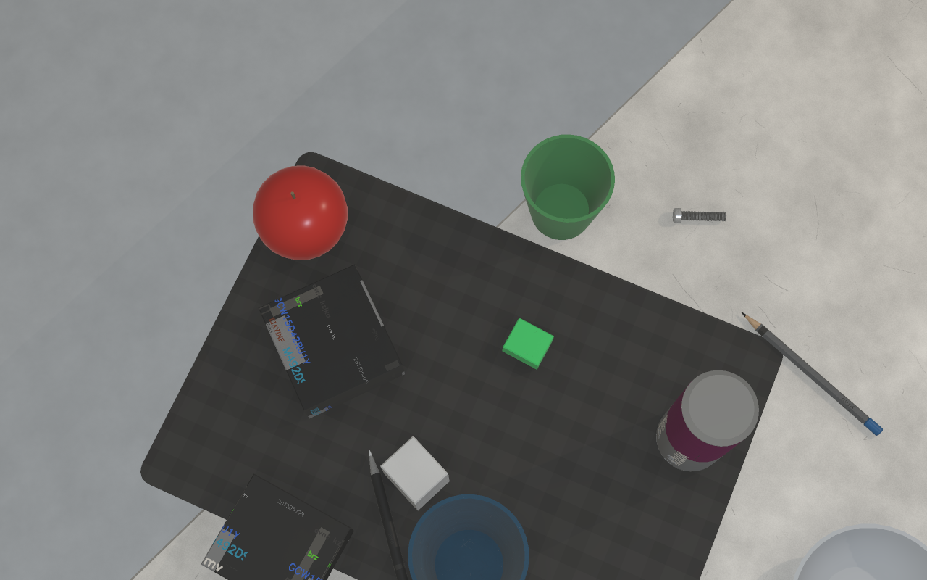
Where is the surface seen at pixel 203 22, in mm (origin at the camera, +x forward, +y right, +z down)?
(1960, -414, -424)

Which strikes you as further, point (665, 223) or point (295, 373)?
point (665, 223)

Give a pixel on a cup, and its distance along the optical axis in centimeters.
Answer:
[566,184], 103.3 centimeters

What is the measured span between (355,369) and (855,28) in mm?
528

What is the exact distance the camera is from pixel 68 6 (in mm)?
1971

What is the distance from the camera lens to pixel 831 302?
100.7 centimetres

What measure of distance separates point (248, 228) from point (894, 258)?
1089 millimetres

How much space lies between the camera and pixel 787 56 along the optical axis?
3.506 ft

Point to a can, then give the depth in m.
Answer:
(707, 420), 0.843 m

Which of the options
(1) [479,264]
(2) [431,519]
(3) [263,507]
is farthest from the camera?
(1) [479,264]

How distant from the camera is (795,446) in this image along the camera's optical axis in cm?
97.4

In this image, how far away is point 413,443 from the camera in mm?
929

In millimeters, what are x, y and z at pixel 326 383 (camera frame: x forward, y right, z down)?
(953, -106, 73)

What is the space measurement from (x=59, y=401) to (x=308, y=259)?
943 mm

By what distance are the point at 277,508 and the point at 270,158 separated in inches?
40.96

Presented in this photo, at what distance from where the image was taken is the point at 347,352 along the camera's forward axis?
3.150ft

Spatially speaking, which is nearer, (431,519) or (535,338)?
(431,519)

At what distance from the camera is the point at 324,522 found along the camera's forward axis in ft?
3.05

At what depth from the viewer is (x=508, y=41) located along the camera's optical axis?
1.95 meters
